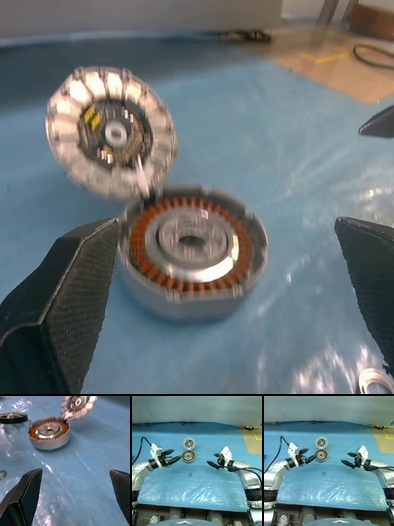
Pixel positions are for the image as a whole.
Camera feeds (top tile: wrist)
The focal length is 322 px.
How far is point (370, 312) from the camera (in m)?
0.09
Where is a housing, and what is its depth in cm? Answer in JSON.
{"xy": [192, 251], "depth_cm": 18.7}
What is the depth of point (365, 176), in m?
0.33
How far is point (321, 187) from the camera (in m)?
0.30
